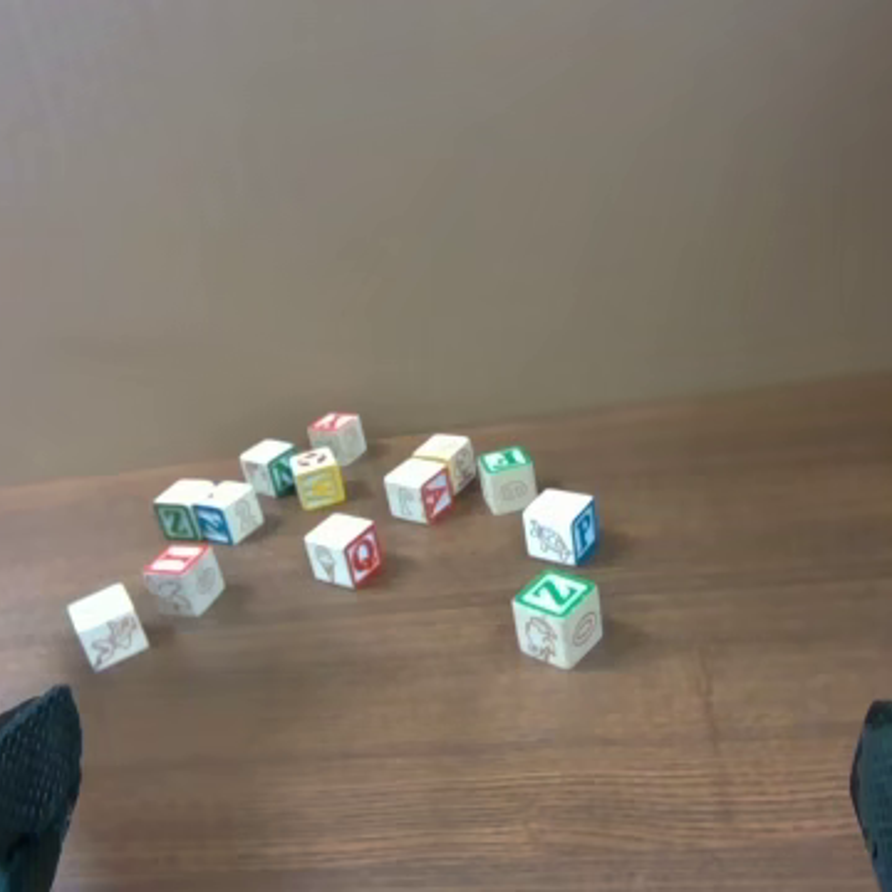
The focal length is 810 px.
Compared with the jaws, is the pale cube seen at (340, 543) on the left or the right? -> left
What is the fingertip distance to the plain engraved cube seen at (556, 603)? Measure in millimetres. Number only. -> 283
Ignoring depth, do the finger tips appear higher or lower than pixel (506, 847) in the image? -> higher
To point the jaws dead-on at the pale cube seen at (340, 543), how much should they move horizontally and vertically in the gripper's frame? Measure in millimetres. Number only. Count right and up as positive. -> (-74, -169)
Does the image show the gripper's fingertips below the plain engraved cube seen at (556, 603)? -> yes
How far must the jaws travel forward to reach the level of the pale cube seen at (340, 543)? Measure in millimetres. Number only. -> 319
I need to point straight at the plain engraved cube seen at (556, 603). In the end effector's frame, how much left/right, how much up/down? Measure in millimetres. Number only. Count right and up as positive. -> (39, -150)
